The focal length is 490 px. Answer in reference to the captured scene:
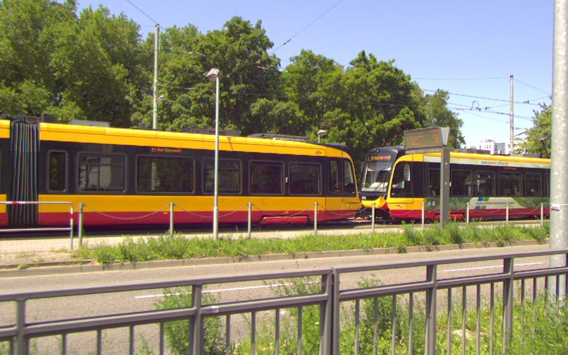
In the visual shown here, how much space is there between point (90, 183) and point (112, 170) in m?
0.87

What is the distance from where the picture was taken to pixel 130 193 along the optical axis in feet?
52.8

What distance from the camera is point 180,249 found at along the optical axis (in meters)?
10.5

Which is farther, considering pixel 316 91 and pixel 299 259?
pixel 316 91

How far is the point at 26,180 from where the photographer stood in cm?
1473

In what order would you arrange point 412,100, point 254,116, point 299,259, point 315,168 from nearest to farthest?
point 299,259 → point 315,168 → point 254,116 → point 412,100

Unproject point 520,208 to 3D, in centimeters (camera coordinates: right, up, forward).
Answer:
(1273, -159, 2641)

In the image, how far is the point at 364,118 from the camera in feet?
152

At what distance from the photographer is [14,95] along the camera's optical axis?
47995 millimetres

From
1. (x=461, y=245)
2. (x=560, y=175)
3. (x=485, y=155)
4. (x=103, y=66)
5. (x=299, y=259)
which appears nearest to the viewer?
(x=560, y=175)

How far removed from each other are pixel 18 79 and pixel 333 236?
46298mm

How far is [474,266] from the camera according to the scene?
983 centimetres

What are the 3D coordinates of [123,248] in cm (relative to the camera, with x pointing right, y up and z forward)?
(-327, -140, 995)

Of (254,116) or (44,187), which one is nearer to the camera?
(44,187)

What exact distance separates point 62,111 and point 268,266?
149 feet

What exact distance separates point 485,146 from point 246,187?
14.1 m

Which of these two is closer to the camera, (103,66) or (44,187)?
(44,187)

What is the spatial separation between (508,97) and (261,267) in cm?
3702

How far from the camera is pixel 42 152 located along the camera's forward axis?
1491cm

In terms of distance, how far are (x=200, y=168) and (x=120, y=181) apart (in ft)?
8.93

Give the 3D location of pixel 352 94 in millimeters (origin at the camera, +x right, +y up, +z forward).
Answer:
(6580, 7597, 46916)

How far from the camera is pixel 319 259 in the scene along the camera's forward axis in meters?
11.0

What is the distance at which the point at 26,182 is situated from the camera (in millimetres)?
14727
